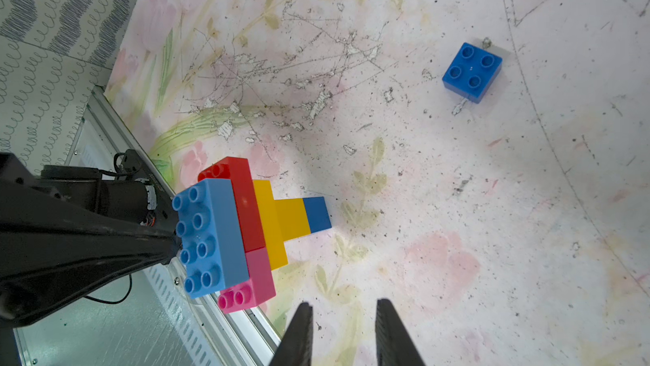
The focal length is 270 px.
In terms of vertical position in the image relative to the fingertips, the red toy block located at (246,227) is further up.
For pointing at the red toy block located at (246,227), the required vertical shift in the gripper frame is down.
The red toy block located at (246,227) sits 11cm from the gripper's fingertips.
